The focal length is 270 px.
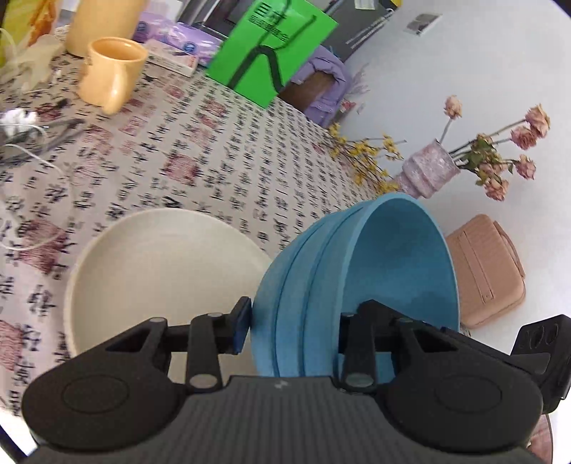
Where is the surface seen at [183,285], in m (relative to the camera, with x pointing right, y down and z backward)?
(-0.090, 0.043, -0.230)

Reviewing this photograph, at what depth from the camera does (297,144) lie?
1.868 ft

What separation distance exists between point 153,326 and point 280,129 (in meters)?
0.545

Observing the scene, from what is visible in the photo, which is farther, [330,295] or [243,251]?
[243,251]

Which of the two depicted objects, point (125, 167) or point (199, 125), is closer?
point (125, 167)

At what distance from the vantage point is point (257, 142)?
1.517 ft

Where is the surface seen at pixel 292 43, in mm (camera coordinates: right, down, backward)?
(21, -413, -458)

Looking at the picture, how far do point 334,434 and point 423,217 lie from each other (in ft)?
0.538

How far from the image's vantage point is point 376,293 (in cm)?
20.2

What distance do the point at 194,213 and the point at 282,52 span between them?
1.503 feet

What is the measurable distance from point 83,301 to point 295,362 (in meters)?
0.140

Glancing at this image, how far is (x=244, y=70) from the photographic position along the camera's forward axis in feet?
1.652

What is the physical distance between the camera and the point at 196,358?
0.069 m

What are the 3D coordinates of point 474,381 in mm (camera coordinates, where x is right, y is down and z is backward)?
(50, 37, -48)

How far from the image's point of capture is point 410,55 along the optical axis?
1556 mm

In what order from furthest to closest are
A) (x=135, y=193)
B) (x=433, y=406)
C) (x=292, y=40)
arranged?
(x=292, y=40) → (x=135, y=193) → (x=433, y=406)

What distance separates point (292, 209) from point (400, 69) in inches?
78.14

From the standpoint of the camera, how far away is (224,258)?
0.823 feet

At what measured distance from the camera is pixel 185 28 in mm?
448

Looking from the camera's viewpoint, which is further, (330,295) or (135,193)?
(135,193)

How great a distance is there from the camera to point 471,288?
1.988 ft

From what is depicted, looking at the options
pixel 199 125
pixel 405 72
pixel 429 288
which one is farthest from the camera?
pixel 405 72

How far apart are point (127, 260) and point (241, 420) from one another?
7.26 inches
